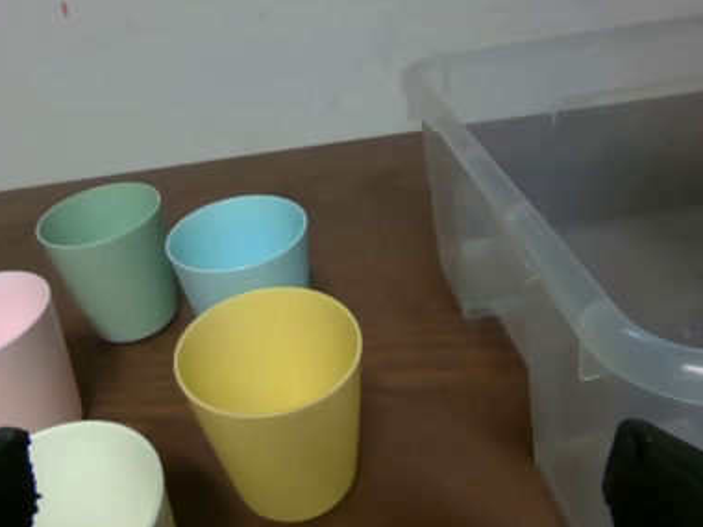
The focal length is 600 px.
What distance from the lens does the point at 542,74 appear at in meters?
0.365

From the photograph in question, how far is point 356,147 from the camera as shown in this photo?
59.3cm

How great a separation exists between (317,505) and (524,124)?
257 millimetres

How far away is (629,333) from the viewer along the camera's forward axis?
16.2cm

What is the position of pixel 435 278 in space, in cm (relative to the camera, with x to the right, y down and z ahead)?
(5.5, 0.9, 40.6)

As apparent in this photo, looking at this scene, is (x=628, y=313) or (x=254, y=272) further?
(x=628, y=313)

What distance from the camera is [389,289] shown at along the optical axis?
1.316 feet

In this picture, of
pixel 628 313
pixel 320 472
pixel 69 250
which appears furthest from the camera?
pixel 628 313

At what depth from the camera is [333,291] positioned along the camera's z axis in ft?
1.326

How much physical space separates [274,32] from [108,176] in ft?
0.739

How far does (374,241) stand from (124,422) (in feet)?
0.709

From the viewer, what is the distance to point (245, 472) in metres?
0.245

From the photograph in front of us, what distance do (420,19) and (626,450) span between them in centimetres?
51.3

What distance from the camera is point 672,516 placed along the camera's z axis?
74 mm

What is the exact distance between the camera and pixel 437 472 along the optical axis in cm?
28.5

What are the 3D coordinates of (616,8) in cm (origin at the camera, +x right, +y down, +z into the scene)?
(23.6, -22.9, 54.5)

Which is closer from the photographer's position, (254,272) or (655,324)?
(254,272)

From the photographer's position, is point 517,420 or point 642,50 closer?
point 517,420

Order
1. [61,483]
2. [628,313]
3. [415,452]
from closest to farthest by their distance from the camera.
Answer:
[61,483]
[415,452]
[628,313]

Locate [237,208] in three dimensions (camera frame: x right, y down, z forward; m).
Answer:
(-0.067, -0.032, 0.345)

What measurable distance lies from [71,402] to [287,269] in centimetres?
13.7

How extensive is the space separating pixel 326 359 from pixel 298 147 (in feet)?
1.189

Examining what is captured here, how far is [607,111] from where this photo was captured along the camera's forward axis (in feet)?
1.270
